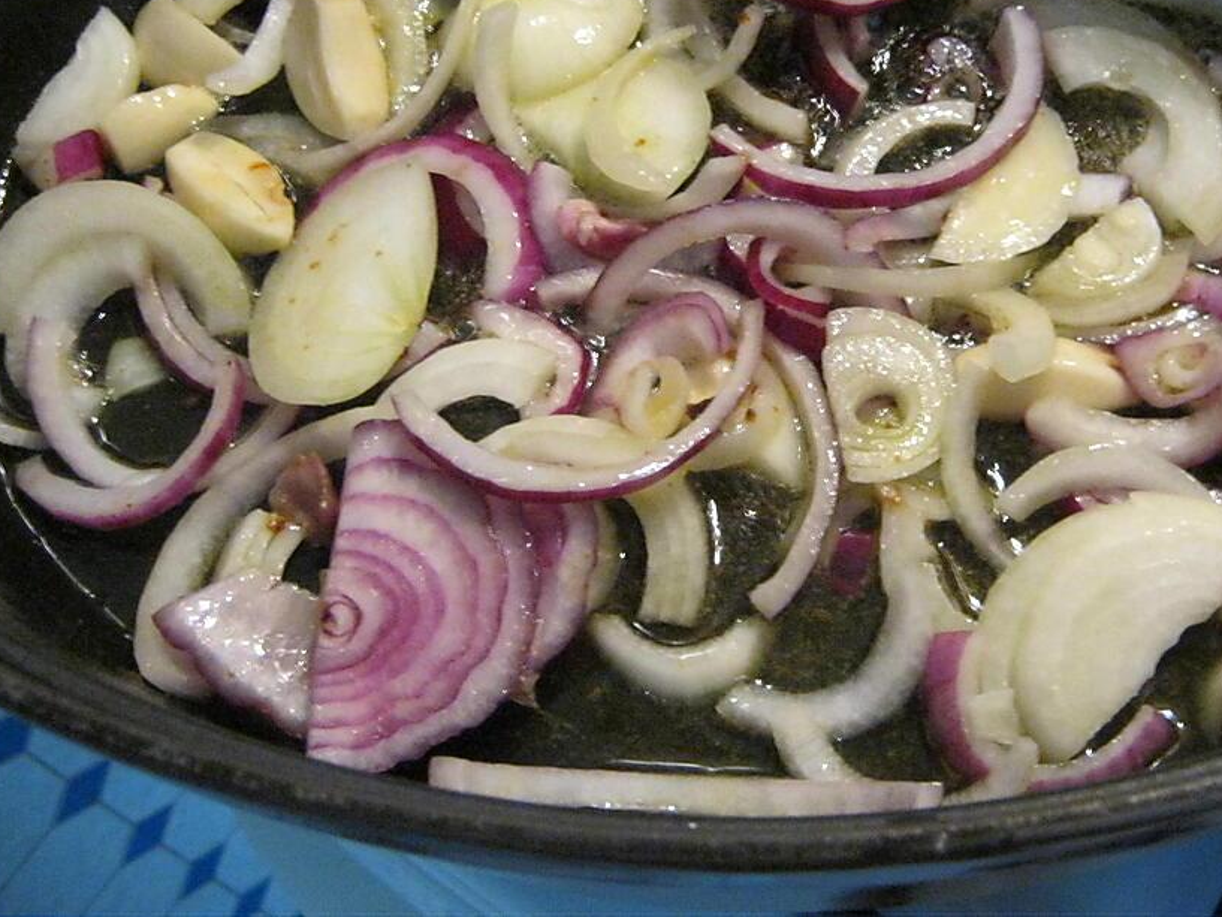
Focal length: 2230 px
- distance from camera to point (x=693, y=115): 0.373 metres
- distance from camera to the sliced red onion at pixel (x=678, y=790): 0.315 metres
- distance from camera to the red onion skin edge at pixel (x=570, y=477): 0.326 metres
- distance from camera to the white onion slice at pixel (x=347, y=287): 0.351 metres
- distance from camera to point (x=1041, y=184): 0.365 metres
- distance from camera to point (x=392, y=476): 0.333 metres
